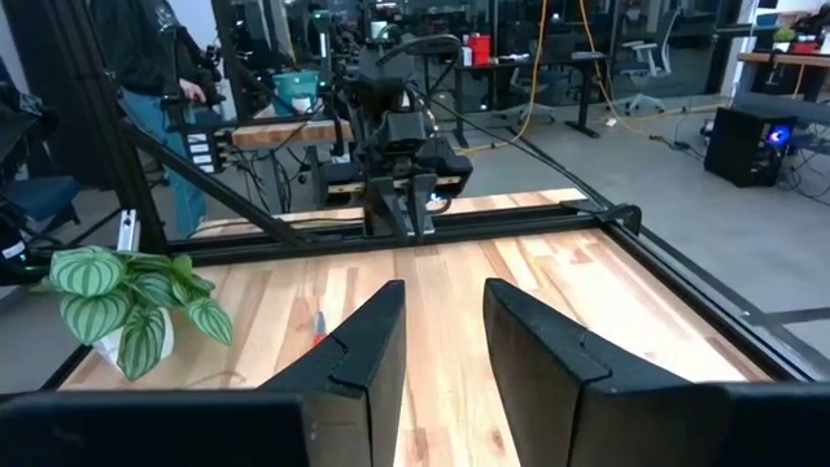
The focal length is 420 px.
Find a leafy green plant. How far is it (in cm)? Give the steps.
Position in the image: (119, 286)
Edge pixels: (115, 252), (156, 364)
Span in pixels = sqrt((156 - 115)**2 + (364 - 252)**2) = 119 px
Physical span ~ 12.0 cm
Distance = focal length * physical span / span in pixels = 420 * 12.0 / 119 = 42.4 cm
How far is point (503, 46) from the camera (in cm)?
426.6
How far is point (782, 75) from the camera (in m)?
3.087
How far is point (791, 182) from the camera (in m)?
2.954
